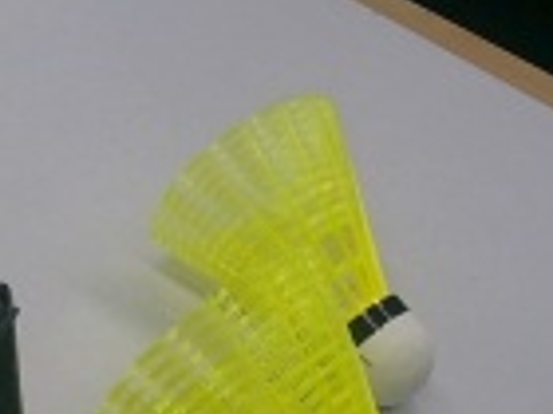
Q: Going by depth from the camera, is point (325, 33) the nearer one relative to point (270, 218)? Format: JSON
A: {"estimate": false}
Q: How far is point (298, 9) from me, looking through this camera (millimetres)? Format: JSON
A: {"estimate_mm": 446}
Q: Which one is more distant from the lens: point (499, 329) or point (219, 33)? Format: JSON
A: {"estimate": "point (219, 33)"}
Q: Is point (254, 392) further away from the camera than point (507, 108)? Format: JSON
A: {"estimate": false}
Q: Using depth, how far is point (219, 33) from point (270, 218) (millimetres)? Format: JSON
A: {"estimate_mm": 194}
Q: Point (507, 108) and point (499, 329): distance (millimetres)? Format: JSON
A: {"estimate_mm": 169}
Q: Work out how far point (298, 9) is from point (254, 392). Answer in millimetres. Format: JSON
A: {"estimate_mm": 315}
